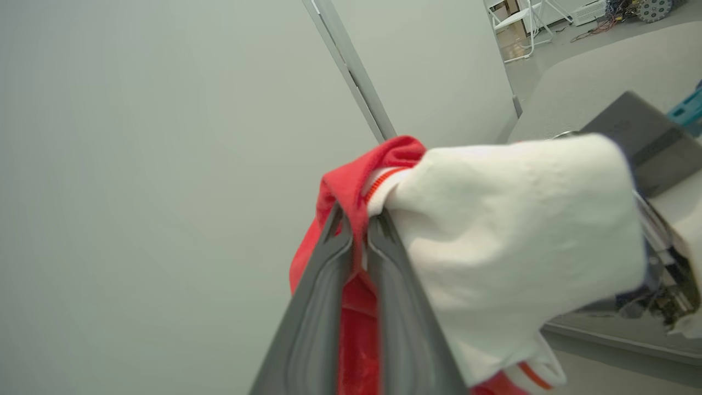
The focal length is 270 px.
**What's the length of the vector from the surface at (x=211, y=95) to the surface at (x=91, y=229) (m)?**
0.277

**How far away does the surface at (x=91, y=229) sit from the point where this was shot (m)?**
0.360

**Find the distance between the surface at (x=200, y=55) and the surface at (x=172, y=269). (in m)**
0.367

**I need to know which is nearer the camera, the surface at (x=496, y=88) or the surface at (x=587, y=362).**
surface at (x=587, y=362)

